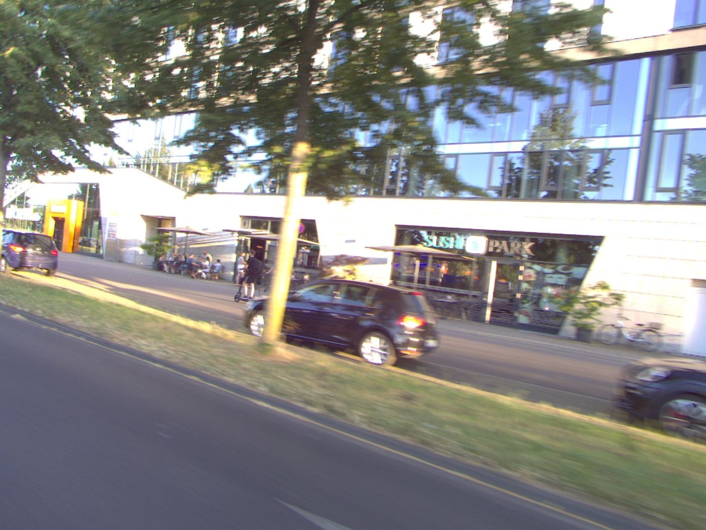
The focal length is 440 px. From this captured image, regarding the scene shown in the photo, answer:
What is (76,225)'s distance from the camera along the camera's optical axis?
33785mm

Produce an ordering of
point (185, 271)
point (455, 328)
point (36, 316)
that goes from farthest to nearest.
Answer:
1. point (185, 271)
2. point (455, 328)
3. point (36, 316)

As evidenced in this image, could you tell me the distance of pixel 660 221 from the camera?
15.3m

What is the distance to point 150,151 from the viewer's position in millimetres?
30197

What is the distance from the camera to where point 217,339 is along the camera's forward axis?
25.6ft

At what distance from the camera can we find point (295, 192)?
6689 mm

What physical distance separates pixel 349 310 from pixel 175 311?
6.24m

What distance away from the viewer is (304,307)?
8.42 meters

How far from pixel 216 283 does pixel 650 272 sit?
747 inches

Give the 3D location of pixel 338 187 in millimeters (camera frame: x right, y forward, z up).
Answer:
(-328, 9298, 1581)

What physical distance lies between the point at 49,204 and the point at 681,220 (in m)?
41.5

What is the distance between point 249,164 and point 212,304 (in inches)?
323

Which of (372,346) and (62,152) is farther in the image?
(62,152)

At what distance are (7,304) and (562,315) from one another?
1698 centimetres

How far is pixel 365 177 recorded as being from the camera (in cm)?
775

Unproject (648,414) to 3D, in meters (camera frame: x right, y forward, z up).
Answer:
(3.83, 5.79, -1.87)

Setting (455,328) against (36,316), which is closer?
(36,316)

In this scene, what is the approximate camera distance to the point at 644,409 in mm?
5825

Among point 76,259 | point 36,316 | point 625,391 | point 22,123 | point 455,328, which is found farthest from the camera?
point 76,259

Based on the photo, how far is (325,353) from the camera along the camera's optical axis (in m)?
8.63

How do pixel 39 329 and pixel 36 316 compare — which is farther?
pixel 36 316

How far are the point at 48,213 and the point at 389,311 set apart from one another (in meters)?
38.0

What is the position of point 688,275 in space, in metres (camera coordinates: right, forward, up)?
(11.04, 14.89, -0.35)
